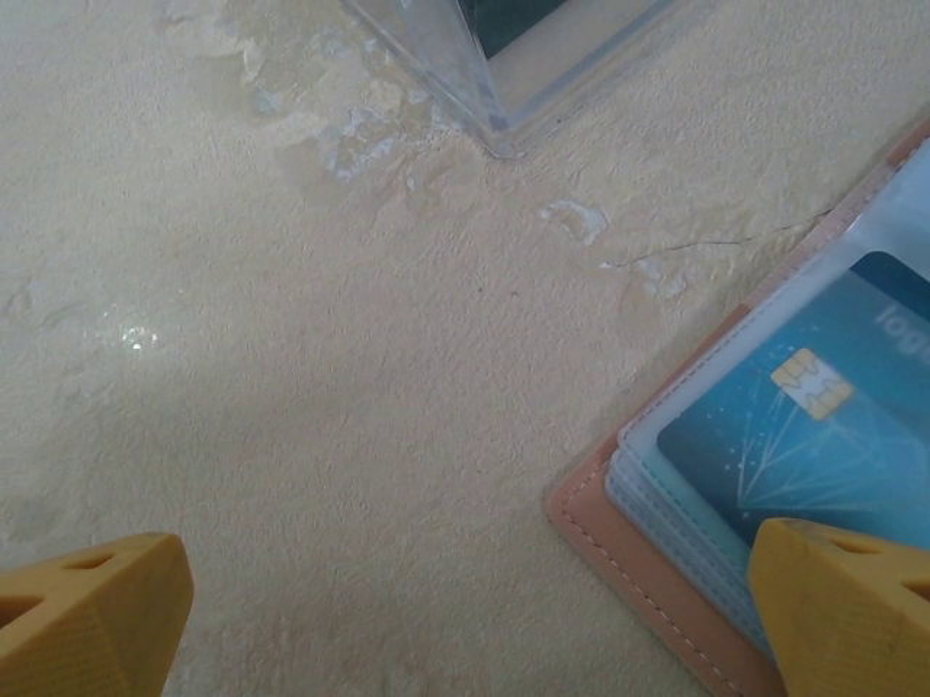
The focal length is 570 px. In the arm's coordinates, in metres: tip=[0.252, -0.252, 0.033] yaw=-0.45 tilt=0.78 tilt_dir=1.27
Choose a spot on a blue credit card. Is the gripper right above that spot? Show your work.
Blue credit card: pixel (811, 431)
Spot straight below the gripper: (477, 548)
Offset right in the picture ≈ 0.060 m
Offset up in the picture ≈ 0.020 m
Picture right, in the arm's axes = (cos(yaw), sin(yaw)) = (cos(-0.45), sin(-0.45)) = (0.900, -0.435)
Picture up, in the arm's axes = (-sin(yaw), cos(yaw)) = (0.435, 0.900)
Move = offset right × picture right + offset up × picture up = 0.060 × (0.900, -0.435) + 0.020 × (0.435, 0.900) = (0.063, -0.008) m
New position = tip + move = (0.252, -0.252) + (0.063, -0.008) = (0.315, -0.260) m
Length of the move = √(0.063² + (-0.008)²) = 0.064 m
Lined up (within 0.02 m)? 0.064 ≥ 0.02, so no
